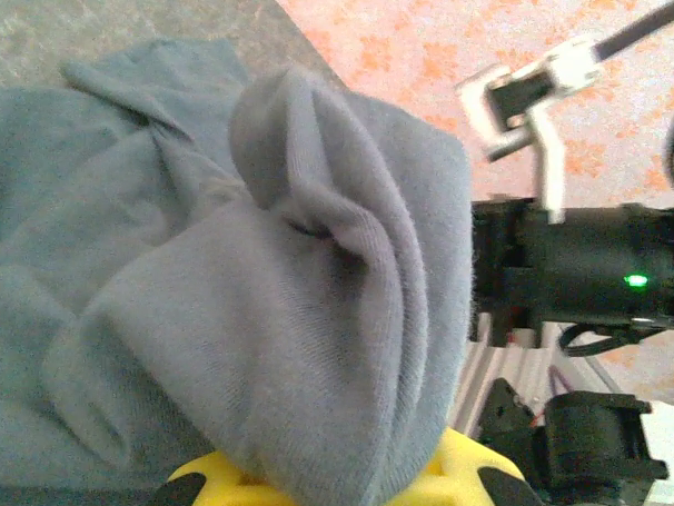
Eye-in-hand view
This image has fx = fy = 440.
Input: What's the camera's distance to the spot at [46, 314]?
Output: 244 mm
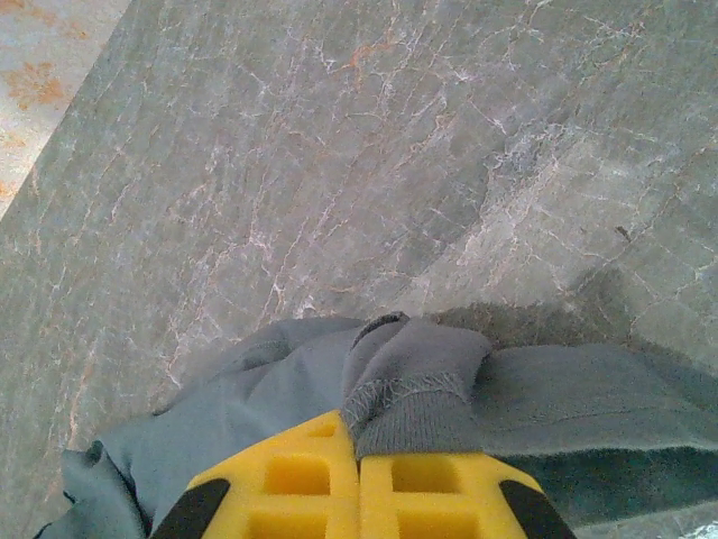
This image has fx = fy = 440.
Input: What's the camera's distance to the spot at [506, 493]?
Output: 60 mm
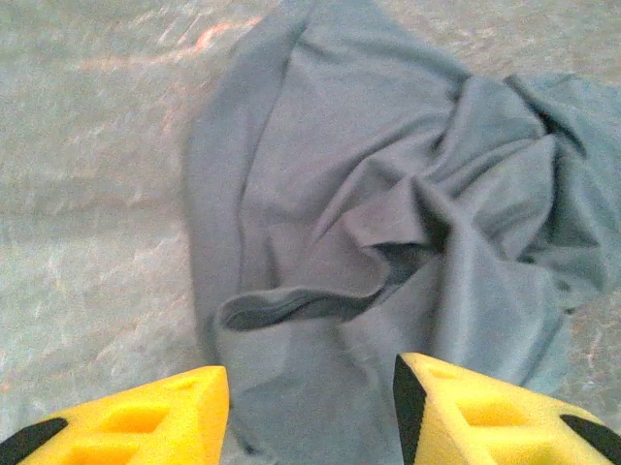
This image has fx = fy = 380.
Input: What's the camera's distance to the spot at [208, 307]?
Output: 235 mm
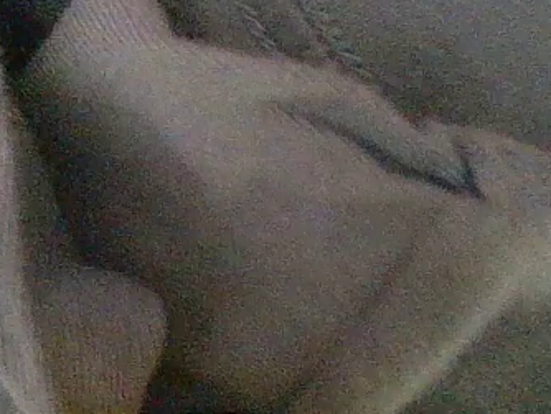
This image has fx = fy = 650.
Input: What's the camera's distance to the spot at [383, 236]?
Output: 77 mm
